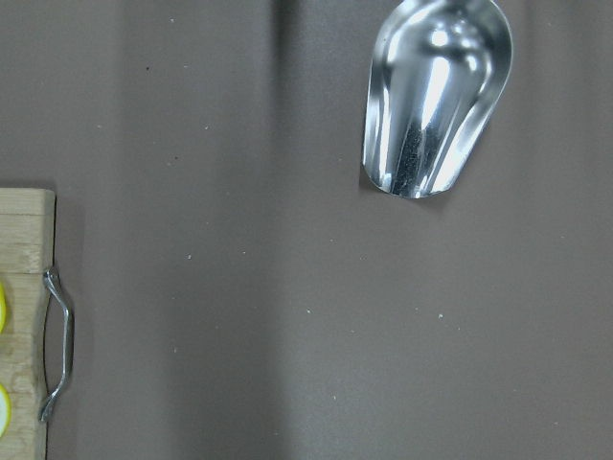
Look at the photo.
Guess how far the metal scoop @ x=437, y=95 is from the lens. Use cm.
32.7
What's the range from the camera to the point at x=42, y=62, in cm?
35.8
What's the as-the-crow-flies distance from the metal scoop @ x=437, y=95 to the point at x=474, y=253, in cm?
12.5
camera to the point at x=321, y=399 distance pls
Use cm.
34.6
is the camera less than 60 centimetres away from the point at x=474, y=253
Yes.
